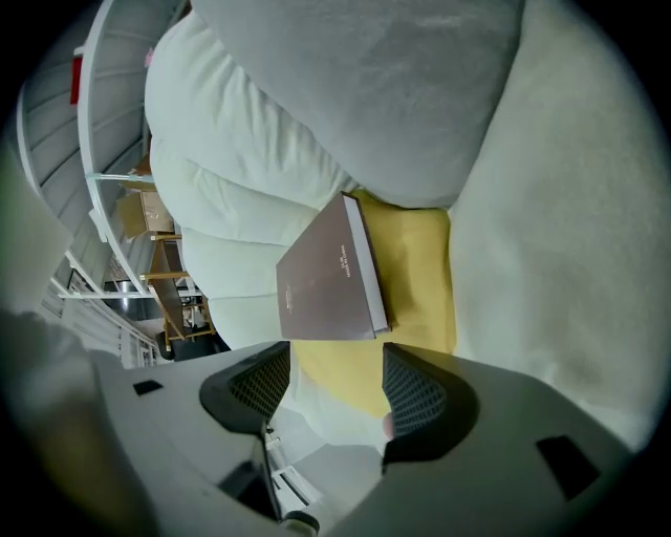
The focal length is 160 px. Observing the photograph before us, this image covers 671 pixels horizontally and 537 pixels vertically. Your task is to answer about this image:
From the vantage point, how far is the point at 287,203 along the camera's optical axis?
27.9cm

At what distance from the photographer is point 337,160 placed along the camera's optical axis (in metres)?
0.170

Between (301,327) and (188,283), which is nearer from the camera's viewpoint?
(301,327)

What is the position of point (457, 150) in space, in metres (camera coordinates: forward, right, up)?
(0.082, 0.091, 0.085)

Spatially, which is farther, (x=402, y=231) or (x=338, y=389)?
(x=338, y=389)

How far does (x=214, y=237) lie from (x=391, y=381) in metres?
0.434

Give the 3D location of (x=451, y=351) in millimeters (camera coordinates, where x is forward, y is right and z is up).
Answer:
(118, 111, -81)

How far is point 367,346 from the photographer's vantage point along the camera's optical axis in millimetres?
173

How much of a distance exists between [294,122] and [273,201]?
0.516 ft

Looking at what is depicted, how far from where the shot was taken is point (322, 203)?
0.861ft

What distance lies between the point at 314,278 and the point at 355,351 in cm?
11.0

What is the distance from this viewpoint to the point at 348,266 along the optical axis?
155mm

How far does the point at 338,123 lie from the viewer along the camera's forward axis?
109 millimetres

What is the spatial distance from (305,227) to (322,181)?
13.0cm

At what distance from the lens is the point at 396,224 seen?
6.67 inches

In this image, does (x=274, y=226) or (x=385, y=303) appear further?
(x=274, y=226)

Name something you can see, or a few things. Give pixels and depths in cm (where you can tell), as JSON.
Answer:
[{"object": "book", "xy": [325, 278], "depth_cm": 18.4}, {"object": "grey cushion", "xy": [356, 84]}]

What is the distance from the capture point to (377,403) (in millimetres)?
177
